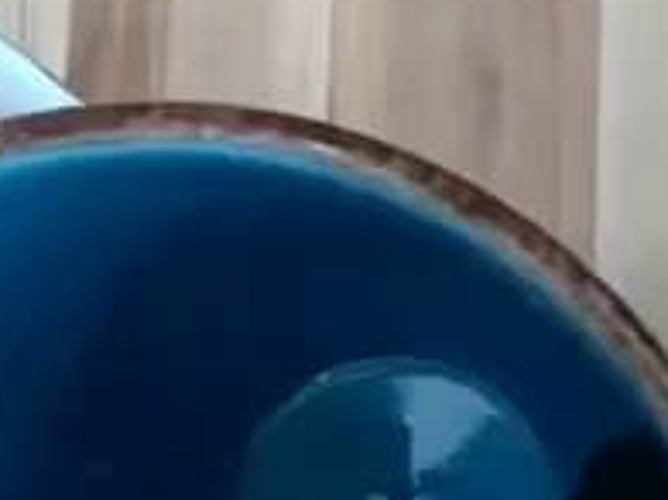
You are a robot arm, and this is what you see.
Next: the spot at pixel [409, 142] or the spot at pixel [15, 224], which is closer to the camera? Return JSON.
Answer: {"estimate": "spot at pixel [15, 224]"}
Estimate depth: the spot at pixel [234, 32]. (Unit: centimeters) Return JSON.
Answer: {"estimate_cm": 19.1}
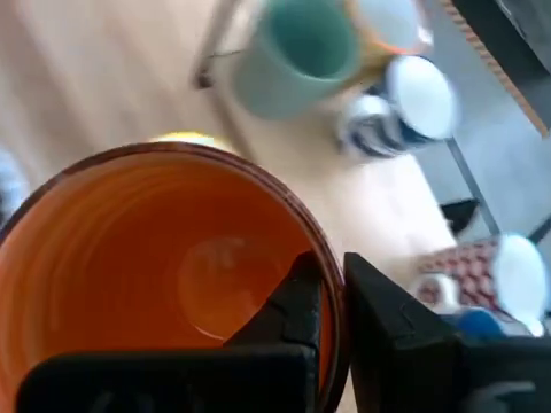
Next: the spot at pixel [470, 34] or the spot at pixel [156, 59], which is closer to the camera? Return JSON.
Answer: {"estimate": "spot at pixel [156, 59]"}
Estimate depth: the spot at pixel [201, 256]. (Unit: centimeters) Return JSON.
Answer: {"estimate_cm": 14.3}
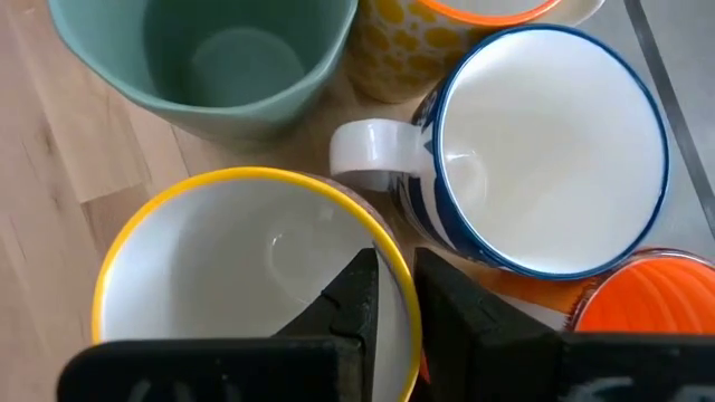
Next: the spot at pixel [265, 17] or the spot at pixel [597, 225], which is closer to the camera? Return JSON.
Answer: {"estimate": "spot at pixel [597, 225]"}
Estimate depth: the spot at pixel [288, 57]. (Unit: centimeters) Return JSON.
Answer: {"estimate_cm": 20.3}
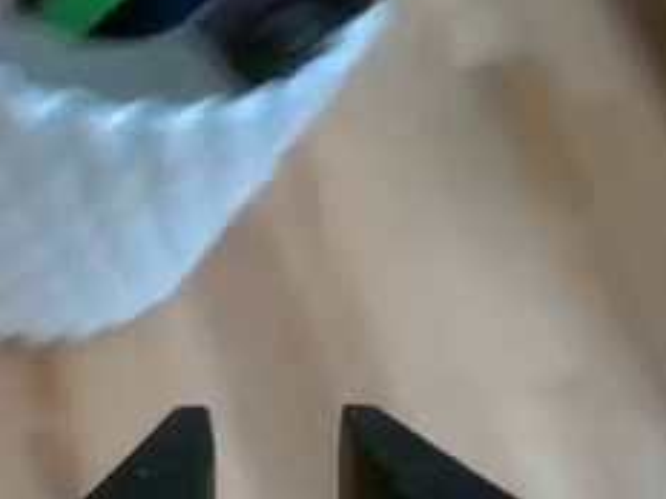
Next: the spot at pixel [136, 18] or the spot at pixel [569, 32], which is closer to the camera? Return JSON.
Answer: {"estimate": "spot at pixel [136, 18]"}
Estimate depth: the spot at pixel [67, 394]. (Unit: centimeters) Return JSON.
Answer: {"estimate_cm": 25.0}
